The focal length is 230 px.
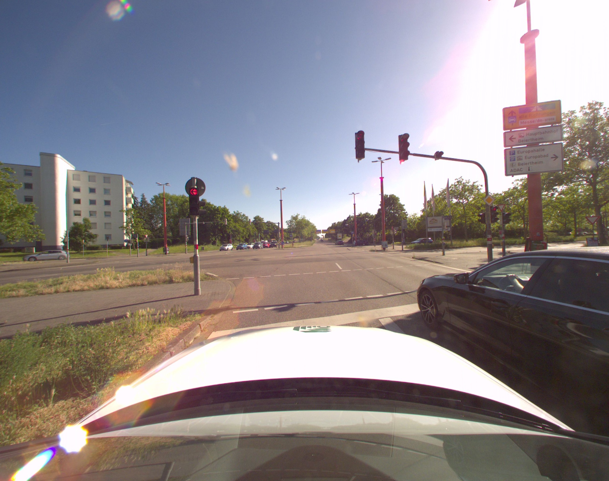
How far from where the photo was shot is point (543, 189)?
26712 mm

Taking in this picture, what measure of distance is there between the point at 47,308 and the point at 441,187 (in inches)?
1770

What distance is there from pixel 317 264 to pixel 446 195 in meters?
33.2

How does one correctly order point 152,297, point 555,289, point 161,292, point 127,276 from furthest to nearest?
point 127,276 → point 161,292 → point 152,297 → point 555,289

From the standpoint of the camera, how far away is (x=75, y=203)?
54.8m

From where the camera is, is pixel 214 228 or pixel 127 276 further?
pixel 214 228

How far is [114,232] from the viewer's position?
56.1 m

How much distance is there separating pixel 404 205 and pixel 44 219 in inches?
3359

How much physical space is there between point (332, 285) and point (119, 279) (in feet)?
29.7

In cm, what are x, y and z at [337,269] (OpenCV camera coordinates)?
(155, 160, 1209)

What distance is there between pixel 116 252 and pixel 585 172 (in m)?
72.4

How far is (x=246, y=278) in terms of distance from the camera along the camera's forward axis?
9.71 metres

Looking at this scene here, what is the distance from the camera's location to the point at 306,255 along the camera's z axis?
23.2 metres

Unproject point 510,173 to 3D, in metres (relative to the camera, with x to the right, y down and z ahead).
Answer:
(8.61, -2.75, 9.70)

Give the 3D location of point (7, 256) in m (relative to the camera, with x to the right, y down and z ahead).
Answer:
(-51.64, 2.96, 39.09)

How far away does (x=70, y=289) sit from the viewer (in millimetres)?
8221

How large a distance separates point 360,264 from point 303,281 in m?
6.72

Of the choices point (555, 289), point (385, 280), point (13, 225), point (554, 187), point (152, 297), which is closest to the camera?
point (555, 289)

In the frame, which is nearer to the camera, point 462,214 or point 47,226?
point 462,214

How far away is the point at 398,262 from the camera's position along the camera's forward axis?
592 inches

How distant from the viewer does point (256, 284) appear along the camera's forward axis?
27.7ft

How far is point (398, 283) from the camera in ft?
26.1

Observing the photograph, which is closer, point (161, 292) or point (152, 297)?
point (152, 297)
